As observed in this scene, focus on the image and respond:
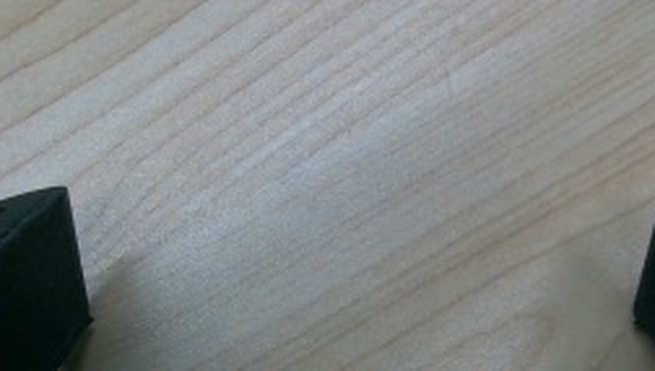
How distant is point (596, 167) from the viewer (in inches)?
4.17

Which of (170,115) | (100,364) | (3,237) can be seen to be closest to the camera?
(3,237)

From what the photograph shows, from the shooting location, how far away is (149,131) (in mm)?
108

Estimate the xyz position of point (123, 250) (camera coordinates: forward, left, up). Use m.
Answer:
(0.098, 0.036, -0.011)

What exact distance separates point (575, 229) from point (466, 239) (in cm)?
2.0

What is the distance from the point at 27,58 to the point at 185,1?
0.112ft

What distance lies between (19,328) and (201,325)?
3.0cm

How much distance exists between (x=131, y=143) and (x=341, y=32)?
4.8 cm

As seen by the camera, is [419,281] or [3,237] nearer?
[3,237]

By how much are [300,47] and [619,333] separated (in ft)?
0.261

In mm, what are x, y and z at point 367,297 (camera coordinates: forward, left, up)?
(94, -7, -19)

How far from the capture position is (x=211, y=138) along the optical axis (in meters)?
0.108

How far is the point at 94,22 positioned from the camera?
120 mm

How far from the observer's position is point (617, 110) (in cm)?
11.2

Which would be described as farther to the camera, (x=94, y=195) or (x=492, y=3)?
(x=492, y=3)

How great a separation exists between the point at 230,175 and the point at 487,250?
0.048m

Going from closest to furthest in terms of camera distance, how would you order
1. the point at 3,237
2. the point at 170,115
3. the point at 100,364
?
the point at 3,237, the point at 100,364, the point at 170,115

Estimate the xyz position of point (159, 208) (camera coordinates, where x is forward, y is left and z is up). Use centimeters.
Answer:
(10.1, 3.0, -0.4)

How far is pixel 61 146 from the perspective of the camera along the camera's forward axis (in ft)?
0.350

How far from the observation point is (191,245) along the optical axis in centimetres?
9.8

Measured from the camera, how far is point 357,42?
11.8cm

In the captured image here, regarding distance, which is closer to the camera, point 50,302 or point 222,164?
point 50,302

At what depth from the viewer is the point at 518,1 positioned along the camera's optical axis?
4.85 inches
